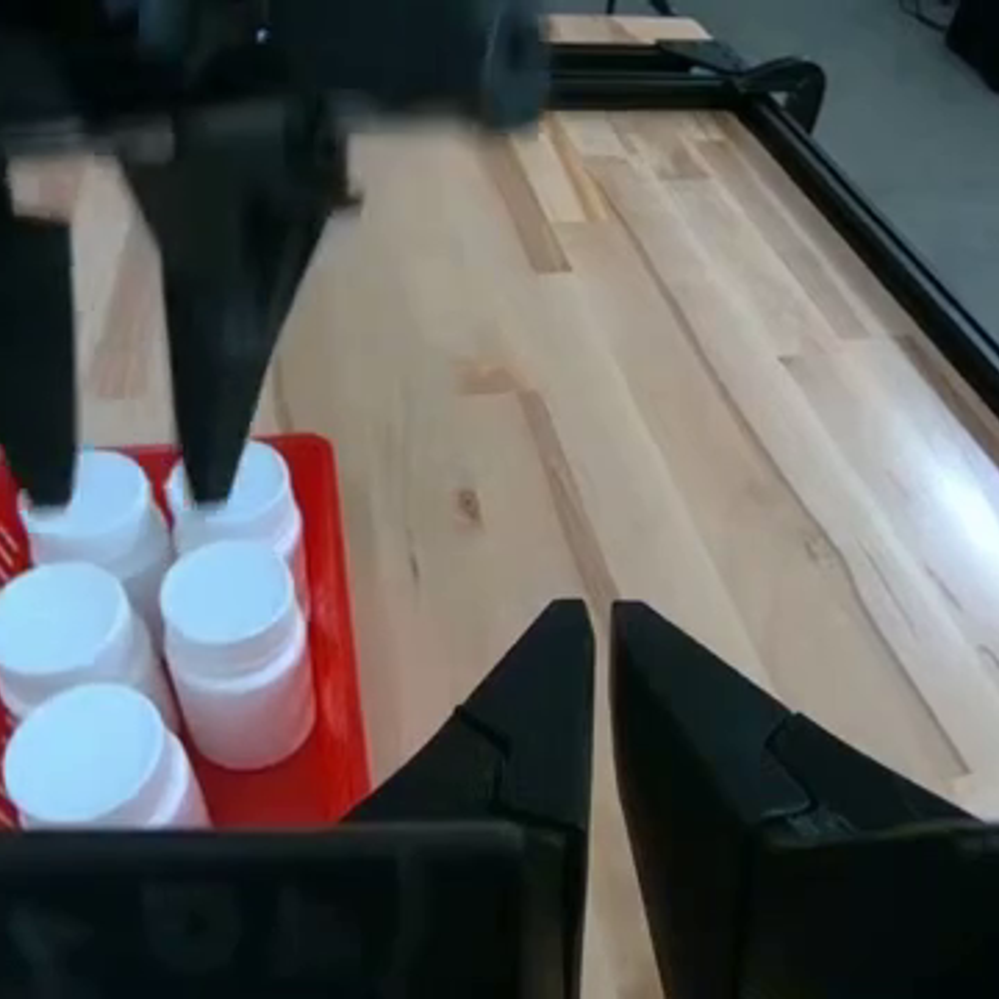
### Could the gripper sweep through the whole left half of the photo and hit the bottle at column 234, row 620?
Yes

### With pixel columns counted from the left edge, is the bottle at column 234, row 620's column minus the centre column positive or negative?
Negative

